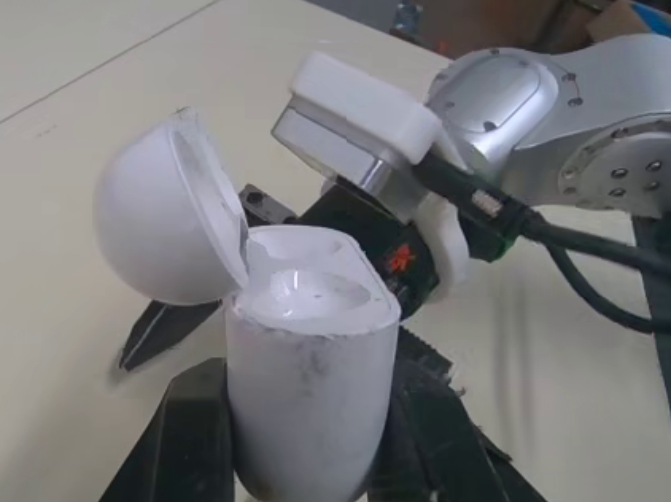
[INFO] width across the lid: 18 millimetres
